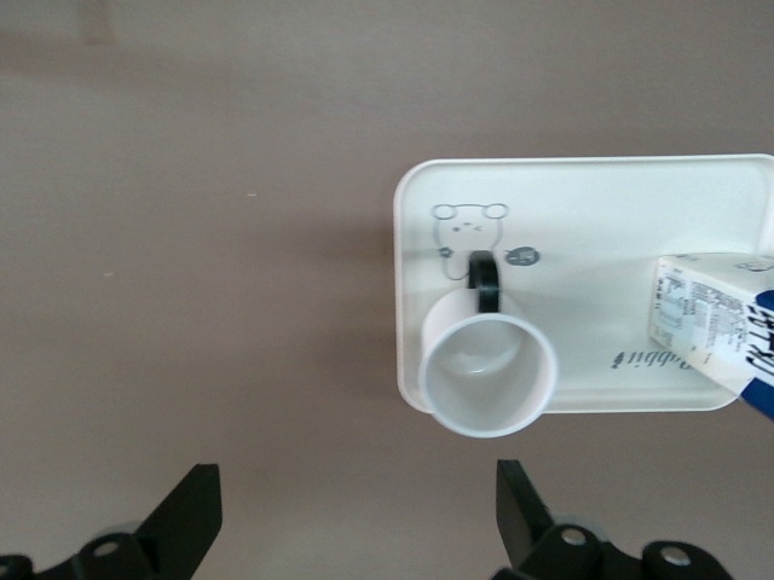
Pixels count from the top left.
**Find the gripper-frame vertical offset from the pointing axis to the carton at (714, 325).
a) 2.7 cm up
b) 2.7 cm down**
a)

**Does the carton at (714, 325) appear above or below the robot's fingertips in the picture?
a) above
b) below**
a)

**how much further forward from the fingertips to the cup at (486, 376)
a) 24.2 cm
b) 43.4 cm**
a)

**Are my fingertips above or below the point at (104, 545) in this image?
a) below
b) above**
b)

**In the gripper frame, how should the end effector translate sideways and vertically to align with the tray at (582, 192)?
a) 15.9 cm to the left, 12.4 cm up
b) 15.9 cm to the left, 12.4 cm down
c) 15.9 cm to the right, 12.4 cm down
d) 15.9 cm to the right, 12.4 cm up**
d)

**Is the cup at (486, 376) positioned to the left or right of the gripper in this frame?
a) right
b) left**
a)

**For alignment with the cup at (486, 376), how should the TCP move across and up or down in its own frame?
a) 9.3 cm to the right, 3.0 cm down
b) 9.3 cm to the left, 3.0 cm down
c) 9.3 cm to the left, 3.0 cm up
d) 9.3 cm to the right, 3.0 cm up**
a)

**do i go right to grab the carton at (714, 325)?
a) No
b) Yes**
b)

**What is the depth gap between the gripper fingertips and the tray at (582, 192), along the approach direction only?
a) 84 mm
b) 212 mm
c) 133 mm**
b)

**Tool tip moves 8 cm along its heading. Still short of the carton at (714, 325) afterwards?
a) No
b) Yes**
b)

